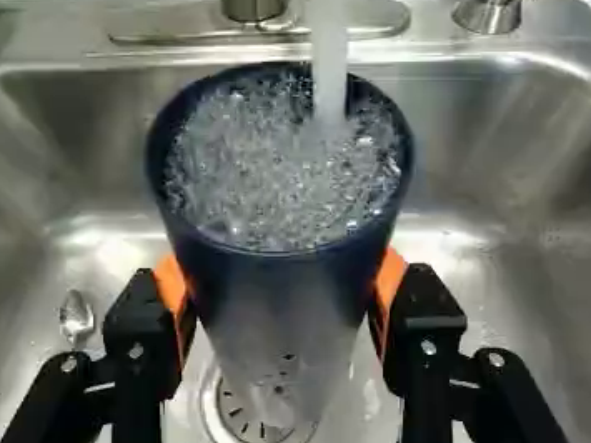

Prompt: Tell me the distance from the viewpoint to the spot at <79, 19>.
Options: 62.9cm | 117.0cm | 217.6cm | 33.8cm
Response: 33.8cm

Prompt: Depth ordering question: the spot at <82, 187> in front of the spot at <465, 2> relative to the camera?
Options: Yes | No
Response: No

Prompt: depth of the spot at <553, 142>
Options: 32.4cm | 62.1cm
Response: 32.4cm

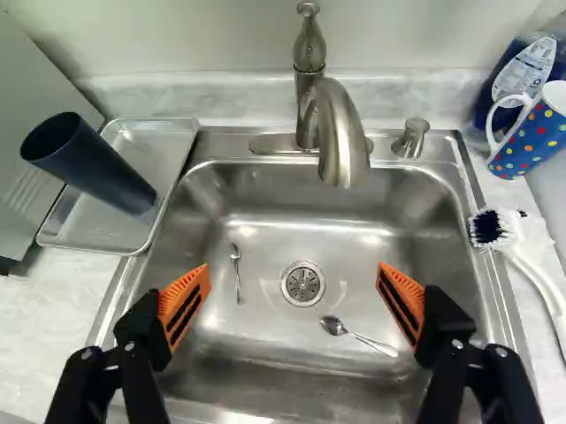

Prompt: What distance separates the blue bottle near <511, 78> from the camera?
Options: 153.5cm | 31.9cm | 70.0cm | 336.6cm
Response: 31.9cm

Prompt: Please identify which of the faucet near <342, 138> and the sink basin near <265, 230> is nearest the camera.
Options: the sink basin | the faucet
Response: the faucet

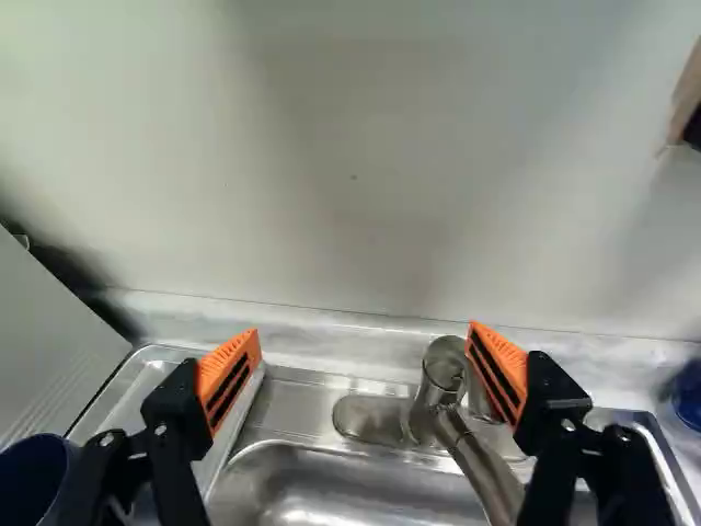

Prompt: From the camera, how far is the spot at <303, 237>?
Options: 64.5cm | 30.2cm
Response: 30.2cm

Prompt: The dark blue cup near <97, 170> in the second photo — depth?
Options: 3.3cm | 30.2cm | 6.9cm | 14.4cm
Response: 30.2cm

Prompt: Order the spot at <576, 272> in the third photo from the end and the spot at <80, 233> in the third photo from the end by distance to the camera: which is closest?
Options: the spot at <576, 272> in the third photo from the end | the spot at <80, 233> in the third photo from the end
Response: the spot at <576, 272> in the third photo from the end

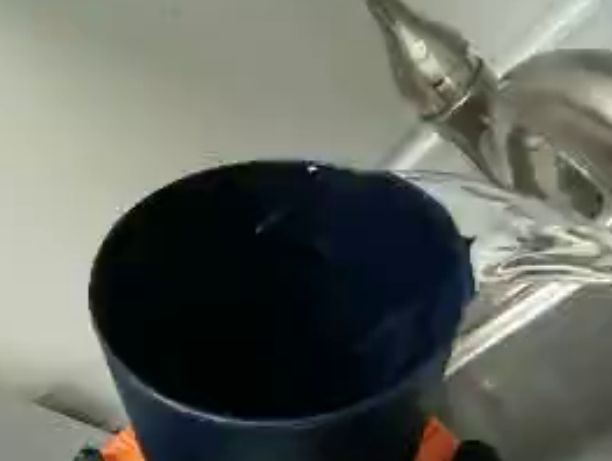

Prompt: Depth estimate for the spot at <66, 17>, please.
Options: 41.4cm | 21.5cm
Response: 41.4cm

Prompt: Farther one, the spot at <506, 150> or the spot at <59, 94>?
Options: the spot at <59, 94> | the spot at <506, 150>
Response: the spot at <59, 94>

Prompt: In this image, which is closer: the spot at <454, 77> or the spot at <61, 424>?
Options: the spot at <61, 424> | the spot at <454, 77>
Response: the spot at <454, 77>

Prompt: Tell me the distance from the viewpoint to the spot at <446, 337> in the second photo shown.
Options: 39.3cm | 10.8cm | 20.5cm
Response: 10.8cm

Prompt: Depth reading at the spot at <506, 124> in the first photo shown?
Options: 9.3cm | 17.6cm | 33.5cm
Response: 33.5cm

